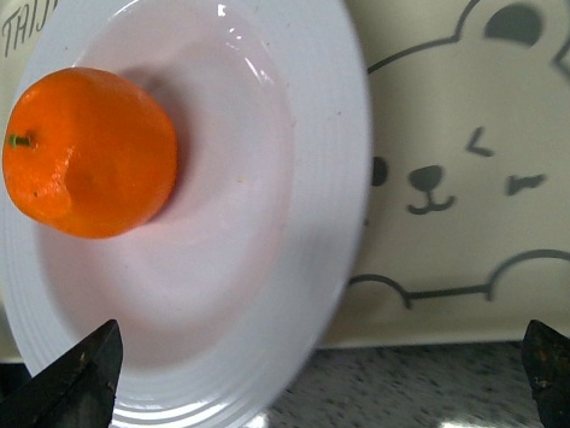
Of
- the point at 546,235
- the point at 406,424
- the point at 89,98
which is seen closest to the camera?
the point at 546,235

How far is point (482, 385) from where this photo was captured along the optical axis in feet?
0.474

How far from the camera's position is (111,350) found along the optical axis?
9.1cm

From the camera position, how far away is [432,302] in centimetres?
15.0

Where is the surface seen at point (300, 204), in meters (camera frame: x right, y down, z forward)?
(0.005, -0.003, 0.160)

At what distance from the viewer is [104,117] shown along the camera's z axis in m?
0.182

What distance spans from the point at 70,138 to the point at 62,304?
3.54 inches

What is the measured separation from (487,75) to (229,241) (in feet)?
0.360

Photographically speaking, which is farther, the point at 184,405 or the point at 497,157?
the point at 184,405

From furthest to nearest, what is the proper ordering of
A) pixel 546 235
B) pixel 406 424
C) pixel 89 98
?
pixel 89 98, pixel 406 424, pixel 546 235

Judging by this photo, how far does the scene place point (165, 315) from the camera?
0.673 ft

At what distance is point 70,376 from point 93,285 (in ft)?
0.532

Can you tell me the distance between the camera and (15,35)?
0.316 m

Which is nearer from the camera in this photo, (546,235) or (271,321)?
(546,235)

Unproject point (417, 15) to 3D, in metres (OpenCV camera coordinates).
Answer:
(0.044, -0.067, 0.163)

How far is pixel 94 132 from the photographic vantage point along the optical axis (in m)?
0.179

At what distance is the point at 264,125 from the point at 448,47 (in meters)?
0.071

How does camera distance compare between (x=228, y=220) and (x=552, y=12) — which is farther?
(x=228, y=220)

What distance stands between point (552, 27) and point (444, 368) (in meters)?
0.106

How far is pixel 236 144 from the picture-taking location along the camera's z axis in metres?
0.198

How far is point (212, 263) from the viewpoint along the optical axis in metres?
0.197

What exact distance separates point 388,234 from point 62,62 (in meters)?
0.200

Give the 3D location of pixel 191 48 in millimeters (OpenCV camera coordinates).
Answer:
(-43, -75, 217)
